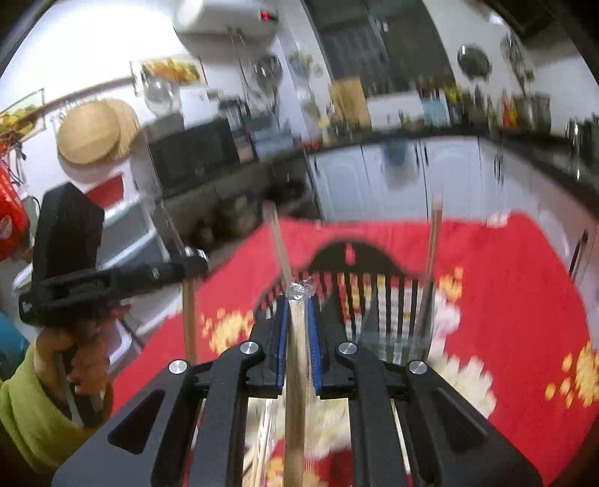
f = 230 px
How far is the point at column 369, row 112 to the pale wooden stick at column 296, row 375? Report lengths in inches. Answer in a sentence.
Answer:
A straight line from the point at column 369, row 112 to the pale wooden stick at column 296, row 375 would be 84.8 inches long.
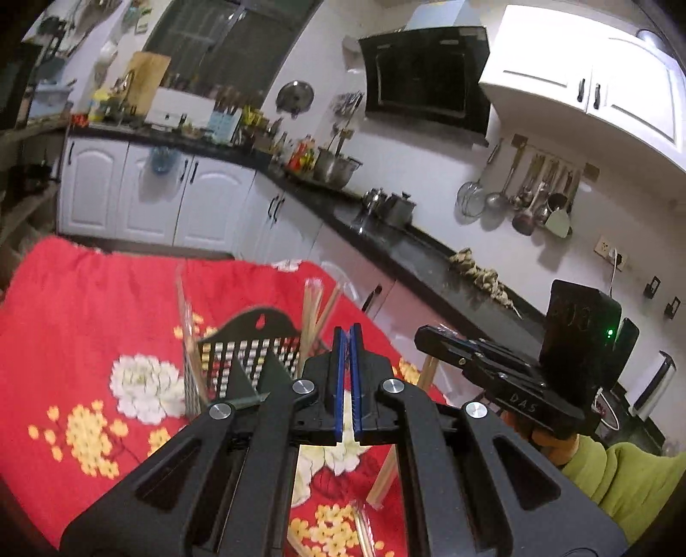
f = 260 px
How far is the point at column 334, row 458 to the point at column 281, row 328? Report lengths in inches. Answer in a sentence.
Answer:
A straight line from the point at column 334, row 458 to the point at column 281, row 328 would be 7.6 inches long.
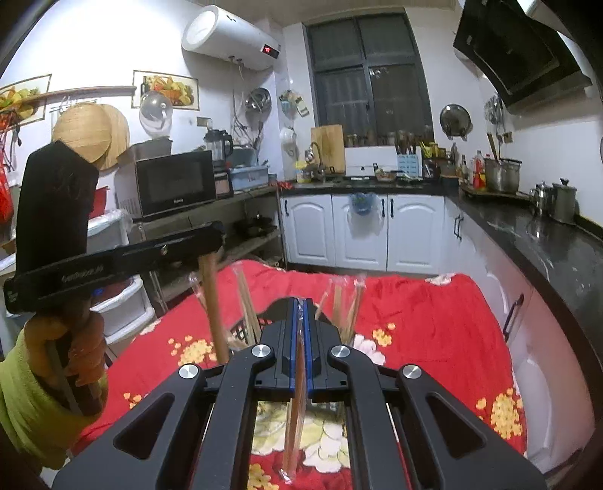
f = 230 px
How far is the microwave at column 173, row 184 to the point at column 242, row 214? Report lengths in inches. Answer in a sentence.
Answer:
A straight line from the microwave at column 173, row 184 to the point at column 242, row 214 would be 42.0 inches long.
